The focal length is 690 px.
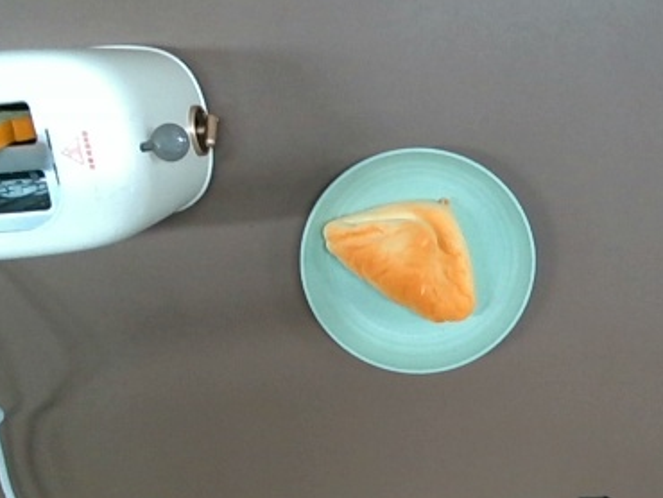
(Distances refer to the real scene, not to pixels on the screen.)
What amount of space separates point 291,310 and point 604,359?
0.287 m

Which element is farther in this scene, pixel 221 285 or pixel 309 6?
pixel 221 285

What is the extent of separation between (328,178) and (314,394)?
203 mm

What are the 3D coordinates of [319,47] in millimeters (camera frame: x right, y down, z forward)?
(-8, -163, 565)

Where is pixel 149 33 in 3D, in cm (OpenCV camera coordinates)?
(-14.5, -17.4, 58.0)

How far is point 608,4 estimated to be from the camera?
0.524 meters

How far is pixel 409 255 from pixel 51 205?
10.11 inches

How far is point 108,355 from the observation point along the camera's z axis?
0.662m

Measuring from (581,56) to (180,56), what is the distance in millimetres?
325

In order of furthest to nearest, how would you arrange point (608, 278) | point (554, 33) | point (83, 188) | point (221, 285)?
point (221, 285)
point (608, 278)
point (554, 33)
point (83, 188)

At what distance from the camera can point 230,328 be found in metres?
0.640

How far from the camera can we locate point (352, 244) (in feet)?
1.858

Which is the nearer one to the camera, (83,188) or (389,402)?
(83,188)

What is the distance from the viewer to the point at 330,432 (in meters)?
0.655

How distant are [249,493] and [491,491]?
9.26 inches

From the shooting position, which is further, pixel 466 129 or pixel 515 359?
pixel 515 359

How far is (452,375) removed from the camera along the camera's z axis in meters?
0.624

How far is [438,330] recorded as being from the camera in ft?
1.973

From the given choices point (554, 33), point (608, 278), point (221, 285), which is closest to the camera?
point (554, 33)

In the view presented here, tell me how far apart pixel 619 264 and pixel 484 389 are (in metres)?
0.167

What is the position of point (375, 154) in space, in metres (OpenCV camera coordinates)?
(0.038, -0.079, 0.581)

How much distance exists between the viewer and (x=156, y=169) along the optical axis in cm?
46.8

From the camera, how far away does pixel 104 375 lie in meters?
0.669
